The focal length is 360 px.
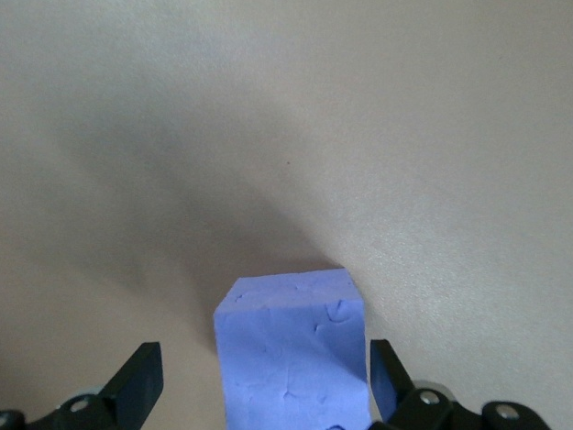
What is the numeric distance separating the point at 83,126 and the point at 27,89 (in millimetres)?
37

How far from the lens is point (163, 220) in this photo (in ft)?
0.656

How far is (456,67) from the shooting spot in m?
0.189

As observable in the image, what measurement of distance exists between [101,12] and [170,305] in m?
0.166

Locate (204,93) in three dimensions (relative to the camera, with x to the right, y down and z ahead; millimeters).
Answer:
(-45, -66, 194)

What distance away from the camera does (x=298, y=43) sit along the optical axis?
0.191 metres

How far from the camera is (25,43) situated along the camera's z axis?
0.640 ft

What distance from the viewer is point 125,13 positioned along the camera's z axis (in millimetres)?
192

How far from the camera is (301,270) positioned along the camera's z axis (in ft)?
0.656

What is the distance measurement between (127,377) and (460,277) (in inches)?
6.78

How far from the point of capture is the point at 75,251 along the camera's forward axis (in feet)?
0.664

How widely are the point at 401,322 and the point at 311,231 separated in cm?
7.3

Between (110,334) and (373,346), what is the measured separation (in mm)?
153

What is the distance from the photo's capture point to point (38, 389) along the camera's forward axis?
210 millimetres

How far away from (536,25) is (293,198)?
6.26 inches

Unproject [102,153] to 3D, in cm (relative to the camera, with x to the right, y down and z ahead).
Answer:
(-10.3, -3.4, 19.8)

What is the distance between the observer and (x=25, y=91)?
19.7 centimetres

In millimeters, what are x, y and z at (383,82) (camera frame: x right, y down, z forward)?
(53, -71, 191)
